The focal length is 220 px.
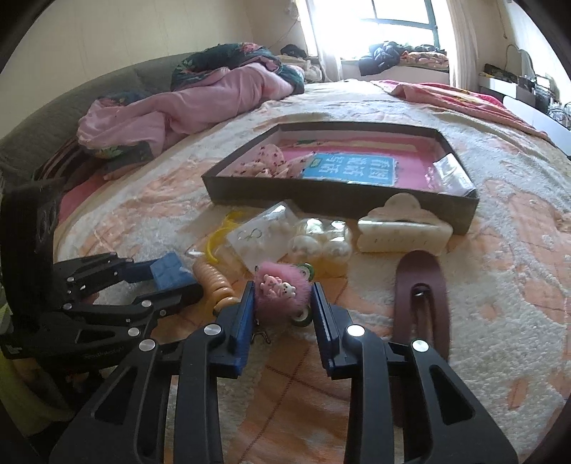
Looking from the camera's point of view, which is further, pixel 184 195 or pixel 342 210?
pixel 184 195

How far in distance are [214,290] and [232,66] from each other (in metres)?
1.399

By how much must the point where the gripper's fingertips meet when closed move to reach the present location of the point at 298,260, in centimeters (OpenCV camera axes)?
(0.9, -1.9, 1.9)

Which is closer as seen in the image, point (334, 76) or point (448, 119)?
point (448, 119)

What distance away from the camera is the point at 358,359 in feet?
0.212

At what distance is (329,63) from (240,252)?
2.754 m

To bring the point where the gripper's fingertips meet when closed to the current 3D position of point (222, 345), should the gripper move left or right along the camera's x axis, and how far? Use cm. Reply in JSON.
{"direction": "left", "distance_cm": 2.4}

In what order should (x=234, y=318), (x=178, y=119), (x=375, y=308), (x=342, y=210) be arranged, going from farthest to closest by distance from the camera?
(x=178, y=119) → (x=342, y=210) → (x=375, y=308) → (x=234, y=318)

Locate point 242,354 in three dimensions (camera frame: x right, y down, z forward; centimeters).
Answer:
(-1.5, 4.5, 7.3)

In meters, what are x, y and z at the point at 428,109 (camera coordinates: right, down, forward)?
(0.443, -0.382, 0.476)

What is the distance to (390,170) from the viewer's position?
25.2 centimetres

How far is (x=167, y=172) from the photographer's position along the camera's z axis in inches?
17.82

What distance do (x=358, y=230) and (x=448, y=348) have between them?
0.127m

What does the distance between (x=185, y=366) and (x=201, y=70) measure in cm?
144.3

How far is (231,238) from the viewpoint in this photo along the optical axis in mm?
167

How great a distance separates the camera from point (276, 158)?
0.279 meters

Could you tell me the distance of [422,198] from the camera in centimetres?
15.2

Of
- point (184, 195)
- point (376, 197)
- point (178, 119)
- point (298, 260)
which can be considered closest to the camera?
point (298, 260)

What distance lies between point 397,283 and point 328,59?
2.784m

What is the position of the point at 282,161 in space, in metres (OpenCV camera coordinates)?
(-0.001, -0.095, 0.275)

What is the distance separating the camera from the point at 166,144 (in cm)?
68.3

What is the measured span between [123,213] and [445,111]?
877 millimetres

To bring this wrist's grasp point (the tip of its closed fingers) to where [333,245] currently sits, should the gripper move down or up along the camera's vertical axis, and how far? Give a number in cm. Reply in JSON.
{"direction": "up", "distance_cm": 2.9}

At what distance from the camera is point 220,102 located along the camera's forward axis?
0.717m

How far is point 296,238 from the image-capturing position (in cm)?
14.9

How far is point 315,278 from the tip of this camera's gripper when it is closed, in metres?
0.033
